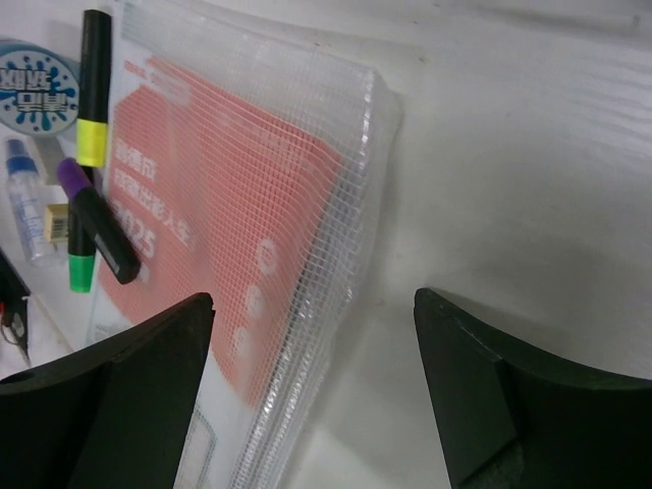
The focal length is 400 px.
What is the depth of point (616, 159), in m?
0.11
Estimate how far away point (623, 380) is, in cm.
6.6
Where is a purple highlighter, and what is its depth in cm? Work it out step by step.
Position in the image: (96, 216)
Edge pixels: (85, 228), (111, 211)
Size in pixels = sqrt((111 - 85)^2 + (228 - 211)^2) = 31 px
Physical size: about 2.2 cm
Distance from the camera = focal length * physical size / size in pixels = 400 * 2.2 / 31 = 28.4 cm
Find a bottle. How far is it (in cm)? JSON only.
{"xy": [23, 180], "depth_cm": 37.1}
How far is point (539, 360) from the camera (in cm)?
8.1
